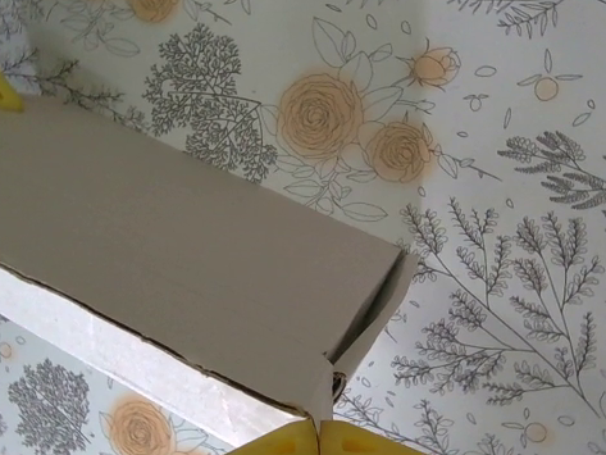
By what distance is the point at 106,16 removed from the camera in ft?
0.87

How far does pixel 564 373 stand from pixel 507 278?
4.8cm

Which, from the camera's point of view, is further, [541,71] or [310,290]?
[541,71]

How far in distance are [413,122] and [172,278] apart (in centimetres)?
13.6

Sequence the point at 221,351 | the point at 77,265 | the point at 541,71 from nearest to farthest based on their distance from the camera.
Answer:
the point at 221,351 < the point at 77,265 < the point at 541,71

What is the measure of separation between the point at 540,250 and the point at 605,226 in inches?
1.07

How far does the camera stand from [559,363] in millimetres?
210

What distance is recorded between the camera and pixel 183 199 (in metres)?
0.19

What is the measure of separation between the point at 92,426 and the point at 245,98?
0.659 ft

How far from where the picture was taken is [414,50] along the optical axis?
22.3cm

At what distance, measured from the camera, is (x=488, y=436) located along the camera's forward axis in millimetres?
220

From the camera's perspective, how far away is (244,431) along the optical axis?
10.5cm

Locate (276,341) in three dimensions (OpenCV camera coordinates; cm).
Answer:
(-0.6, 2.7, 11.7)

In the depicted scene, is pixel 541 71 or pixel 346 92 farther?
pixel 346 92

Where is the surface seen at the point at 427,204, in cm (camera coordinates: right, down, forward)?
(5.6, -1.0, 22.4)

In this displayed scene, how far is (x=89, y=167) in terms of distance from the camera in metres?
0.19

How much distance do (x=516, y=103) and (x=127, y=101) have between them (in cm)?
18.8

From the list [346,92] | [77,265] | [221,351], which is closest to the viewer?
[221,351]

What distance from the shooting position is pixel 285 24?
0.782ft

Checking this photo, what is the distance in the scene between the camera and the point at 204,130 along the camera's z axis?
0.826 ft

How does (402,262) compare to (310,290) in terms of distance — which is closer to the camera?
(310,290)

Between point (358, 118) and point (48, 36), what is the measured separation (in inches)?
6.92

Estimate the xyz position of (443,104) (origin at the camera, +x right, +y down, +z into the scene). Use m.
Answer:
(0.061, -0.053, 0.220)
